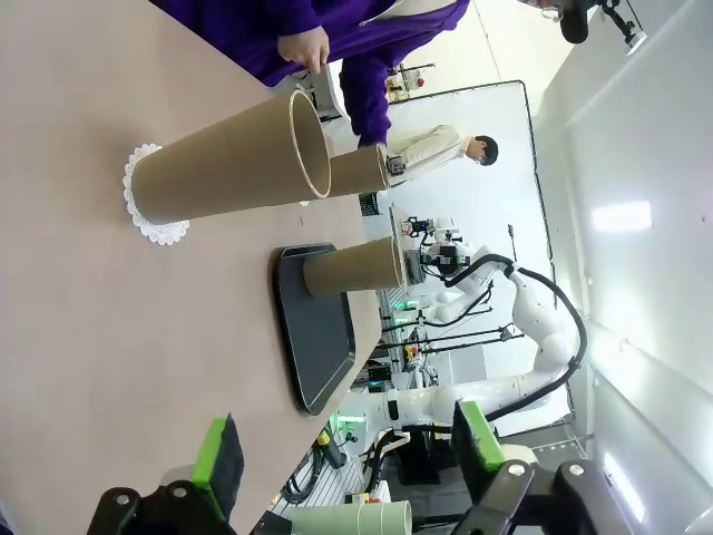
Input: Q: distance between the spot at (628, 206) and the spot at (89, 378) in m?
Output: 3.24 m
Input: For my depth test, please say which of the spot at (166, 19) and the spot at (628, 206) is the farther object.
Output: the spot at (628, 206)
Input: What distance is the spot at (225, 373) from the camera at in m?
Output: 0.41 m
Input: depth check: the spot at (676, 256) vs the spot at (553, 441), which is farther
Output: the spot at (553, 441)
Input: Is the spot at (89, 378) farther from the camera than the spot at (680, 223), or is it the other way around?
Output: the spot at (680, 223)
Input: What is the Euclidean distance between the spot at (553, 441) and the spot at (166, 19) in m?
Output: 4.66 m
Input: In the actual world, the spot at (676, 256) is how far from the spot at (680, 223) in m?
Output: 0.22 m
